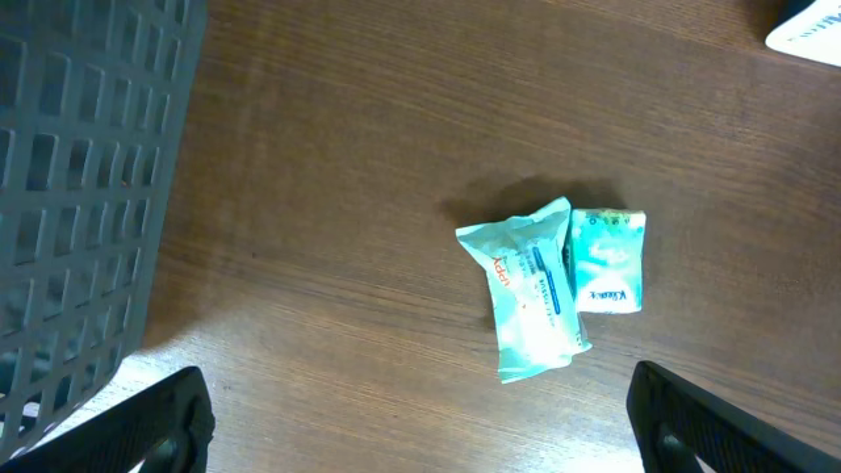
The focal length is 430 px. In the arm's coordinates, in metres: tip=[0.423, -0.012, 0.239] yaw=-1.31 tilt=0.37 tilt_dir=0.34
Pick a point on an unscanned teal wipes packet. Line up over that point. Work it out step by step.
Unscanned teal wipes packet: at (515, 245)
Spot straight below the gripper: (431, 252)
Gap right in the image ≈ 0.062 m
Gap up in the image ≈ 0.010 m
Image right, in the arm's axes = (cos(yaw), sin(yaw)) = (cos(-1.31), sin(-1.31)) = (0.258, -0.966)
Image up, in the arm's axes = (-sin(yaw), cos(yaw)) = (0.966, 0.258)
Move = gap right × image right + gap up × image up = 0.062 × (0.258, -0.966) + 0.010 × (0.966, 0.258) = (0.026, -0.057) m
Goal = tip + move = (0.423, -0.012) + (0.026, -0.057) = (0.449, -0.069) m
Length of the move = √(0.026² + (-0.057)²) = 0.063 m
Lined up already (within 0.02 m)? 0.063 ≥ 0.02, so no
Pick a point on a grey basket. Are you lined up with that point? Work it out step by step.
Grey basket: at (97, 54)
Spot straight below the gripper: (431, 252)
Gap right in the image ≈ -0.174 m
Gap up in the image ≈ 0.117 m
Image right, in the arm's axes = (cos(yaw), sin(yaw)) = (cos(-1.31), sin(-1.31)) = (0.258, -0.966)
Image up, in the arm's axes = (-sin(yaw), cos(yaw)) = (0.966, 0.258)
Move = gap right × image right + gap up × image up = -0.174 × (0.258, -0.966) + 0.117 × (0.966, 0.258) = (0.068, 0.198) m
Goal = tip + move = (0.423, -0.012) + (0.068, 0.198) = (0.491, 0.186) m
Length of the move = √(0.068² + 0.198²) = 0.209 m
Lined up (within 0.02 m)? 0.209 ≥ 0.02, so no
